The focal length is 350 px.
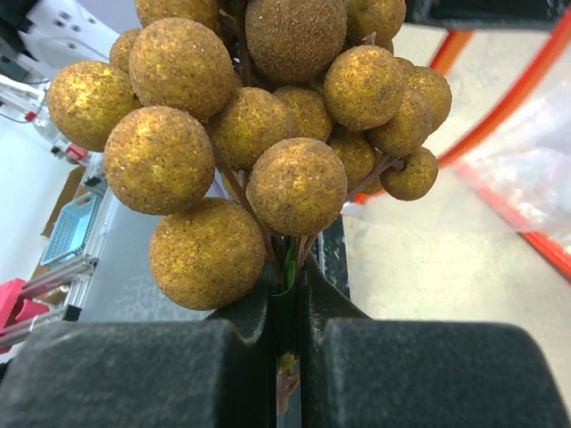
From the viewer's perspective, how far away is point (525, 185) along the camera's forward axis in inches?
12.28

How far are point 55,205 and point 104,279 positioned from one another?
2.034 m

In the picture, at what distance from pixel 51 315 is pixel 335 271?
61.7cm

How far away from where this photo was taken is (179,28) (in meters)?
0.074

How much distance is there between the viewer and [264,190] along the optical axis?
0.252ft

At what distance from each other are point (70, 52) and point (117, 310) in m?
0.407

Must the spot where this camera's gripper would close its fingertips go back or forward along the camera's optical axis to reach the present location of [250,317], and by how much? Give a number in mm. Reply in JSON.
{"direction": "back", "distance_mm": 73}

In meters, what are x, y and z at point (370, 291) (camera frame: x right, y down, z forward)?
(0.080, 0.073, 0.354)

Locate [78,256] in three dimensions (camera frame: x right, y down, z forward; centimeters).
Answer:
(-45.0, 8.0, 73.5)

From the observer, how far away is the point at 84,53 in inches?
13.47

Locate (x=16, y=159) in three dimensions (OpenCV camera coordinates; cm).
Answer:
(-169.1, -36.7, 212.6)

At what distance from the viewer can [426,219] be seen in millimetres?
357

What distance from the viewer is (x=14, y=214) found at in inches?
80.00

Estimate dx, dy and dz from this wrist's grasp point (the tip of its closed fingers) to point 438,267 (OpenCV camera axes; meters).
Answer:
(0.138, 0.029, 0.176)

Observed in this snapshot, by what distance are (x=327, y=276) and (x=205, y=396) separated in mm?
373

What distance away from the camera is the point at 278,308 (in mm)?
85

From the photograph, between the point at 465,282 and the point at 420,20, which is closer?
the point at 420,20

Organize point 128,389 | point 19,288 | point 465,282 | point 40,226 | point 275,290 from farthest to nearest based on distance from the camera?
point 40,226 > point 19,288 > point 465,282 > point 275,290 > point 128,389

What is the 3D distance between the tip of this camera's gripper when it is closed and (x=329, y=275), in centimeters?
25.5

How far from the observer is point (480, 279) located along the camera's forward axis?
300 mm

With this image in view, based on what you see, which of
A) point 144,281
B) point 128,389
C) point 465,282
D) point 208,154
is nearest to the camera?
point 128,389

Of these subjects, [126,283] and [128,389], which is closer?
[128,389]

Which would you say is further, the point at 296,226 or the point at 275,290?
the point at 275,290

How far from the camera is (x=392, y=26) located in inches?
4.24

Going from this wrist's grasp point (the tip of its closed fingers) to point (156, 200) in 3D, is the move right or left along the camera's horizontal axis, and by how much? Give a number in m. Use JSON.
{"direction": "left", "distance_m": 0.026}

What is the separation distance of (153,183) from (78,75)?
38mm

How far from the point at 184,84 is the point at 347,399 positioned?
69 mm
